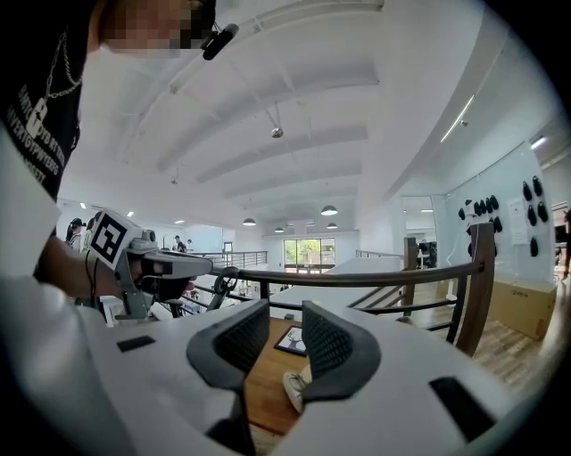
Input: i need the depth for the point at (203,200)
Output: 16.6 ft
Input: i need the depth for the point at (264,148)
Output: 10.1 ft
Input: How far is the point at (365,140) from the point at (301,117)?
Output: 5.4 ft
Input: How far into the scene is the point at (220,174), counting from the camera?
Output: 12.5 ft
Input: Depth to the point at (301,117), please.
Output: 7.2 ft
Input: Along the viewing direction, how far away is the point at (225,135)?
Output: 8.3 ft
